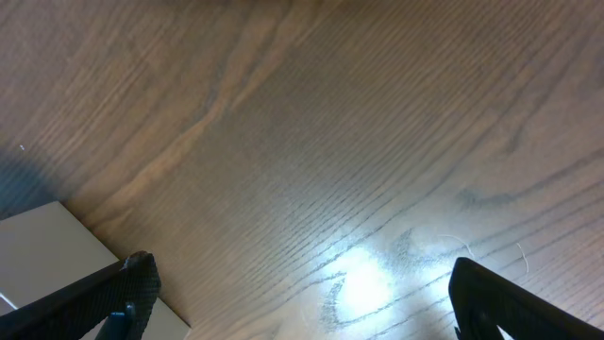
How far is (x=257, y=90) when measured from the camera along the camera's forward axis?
0.258 metres

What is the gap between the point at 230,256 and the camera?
0.295 metres

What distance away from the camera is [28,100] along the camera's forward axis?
0.284 metres

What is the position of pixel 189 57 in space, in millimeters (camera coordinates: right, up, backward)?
(-93, 94, -258)

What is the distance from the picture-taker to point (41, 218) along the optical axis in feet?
0.910

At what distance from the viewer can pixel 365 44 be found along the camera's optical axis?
0.789 feet

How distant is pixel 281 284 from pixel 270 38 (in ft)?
0.733

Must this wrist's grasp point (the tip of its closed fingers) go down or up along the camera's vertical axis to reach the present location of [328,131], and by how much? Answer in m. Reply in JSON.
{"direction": "up", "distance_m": 0.066}

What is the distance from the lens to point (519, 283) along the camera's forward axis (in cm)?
26.8

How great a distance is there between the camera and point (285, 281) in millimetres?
295

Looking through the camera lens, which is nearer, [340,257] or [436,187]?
[436,187]

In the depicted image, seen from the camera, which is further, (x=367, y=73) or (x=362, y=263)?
(x=362, y=263)

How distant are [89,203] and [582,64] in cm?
44.0

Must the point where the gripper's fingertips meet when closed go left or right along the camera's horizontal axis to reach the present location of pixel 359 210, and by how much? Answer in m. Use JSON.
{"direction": "right", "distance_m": 0.053}

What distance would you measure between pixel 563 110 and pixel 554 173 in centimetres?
5.0

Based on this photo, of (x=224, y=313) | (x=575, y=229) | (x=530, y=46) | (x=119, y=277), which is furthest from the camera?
(x=224, y=313)

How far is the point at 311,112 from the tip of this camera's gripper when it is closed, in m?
0.182

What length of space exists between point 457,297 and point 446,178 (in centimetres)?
18.6

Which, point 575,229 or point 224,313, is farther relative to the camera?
point 224,313

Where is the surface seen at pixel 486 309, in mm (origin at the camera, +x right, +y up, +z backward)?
(46, -35, -75)

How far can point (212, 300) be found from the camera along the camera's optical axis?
309 mm

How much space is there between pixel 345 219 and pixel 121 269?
0.213 m

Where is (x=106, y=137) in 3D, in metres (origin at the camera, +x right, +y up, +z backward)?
(-0.180, 0.029, -0.283)

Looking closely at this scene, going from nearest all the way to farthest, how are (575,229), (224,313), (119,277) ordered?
(119,277) → (575,229) → (224,313)

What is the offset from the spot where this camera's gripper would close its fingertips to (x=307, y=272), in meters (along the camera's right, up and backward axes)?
(0.008, -0.063, -0.195)

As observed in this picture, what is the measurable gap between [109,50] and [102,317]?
26.5cm

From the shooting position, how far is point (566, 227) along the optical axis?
0.829 feet
